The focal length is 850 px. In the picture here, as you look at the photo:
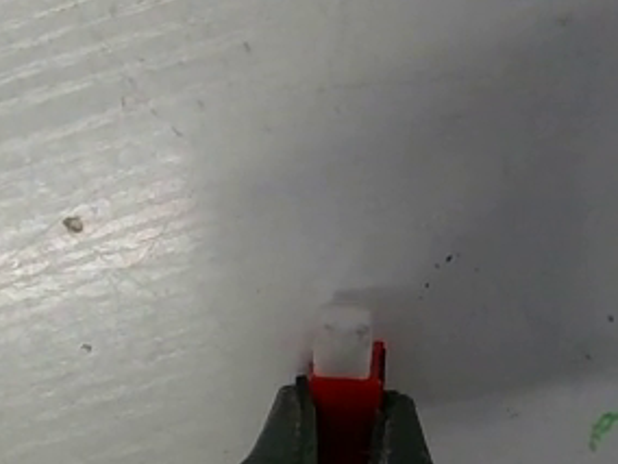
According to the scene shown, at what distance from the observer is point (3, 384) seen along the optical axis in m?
0.152

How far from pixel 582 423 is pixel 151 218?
0.285ft

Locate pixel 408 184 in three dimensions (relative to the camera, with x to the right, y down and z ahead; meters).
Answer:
(0.016, -0.008, 0.137)

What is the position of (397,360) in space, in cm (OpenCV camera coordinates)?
(1.6, 2.3, 15.0)

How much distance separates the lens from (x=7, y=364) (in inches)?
5.94

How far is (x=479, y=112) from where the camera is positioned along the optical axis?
133 mm

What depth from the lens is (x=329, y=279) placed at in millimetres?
144

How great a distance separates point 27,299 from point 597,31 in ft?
0.331

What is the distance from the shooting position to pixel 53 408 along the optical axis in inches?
6.07

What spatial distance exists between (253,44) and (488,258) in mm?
51

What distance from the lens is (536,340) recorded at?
0.148 m

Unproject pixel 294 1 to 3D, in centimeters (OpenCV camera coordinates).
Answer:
(-0.2, -3.3, 12.7)

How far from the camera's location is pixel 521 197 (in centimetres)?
13.8

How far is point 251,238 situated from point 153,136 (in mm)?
22

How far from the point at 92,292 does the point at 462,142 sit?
66 mm

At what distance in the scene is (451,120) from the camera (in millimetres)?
133

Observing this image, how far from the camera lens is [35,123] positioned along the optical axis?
135 millimetres

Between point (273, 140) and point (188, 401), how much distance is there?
0.167 feet
